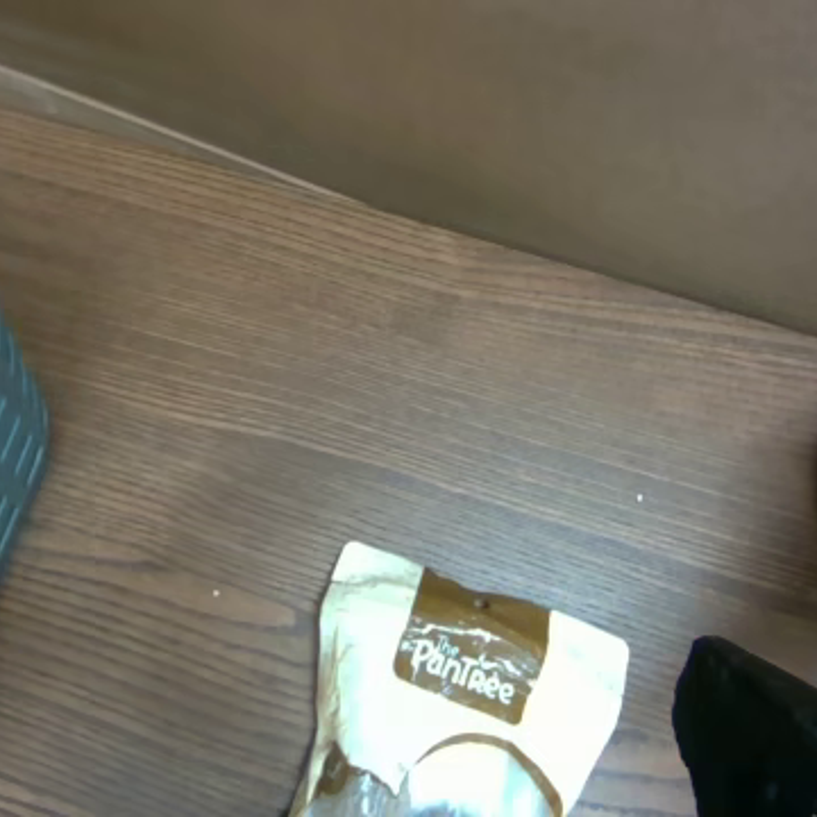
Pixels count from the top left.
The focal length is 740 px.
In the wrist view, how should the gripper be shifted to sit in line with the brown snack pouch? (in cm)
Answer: Right: 7.7 centimeters, down: 20.3 centimeters.
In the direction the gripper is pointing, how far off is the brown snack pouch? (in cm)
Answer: 19.2 centimeters.
